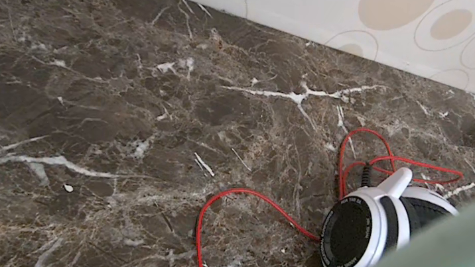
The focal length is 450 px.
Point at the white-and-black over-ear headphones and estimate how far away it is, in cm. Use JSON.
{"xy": [371, 222], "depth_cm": 38.1}
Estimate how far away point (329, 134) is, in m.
0.53
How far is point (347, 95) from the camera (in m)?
0.58
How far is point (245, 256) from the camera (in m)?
0.40
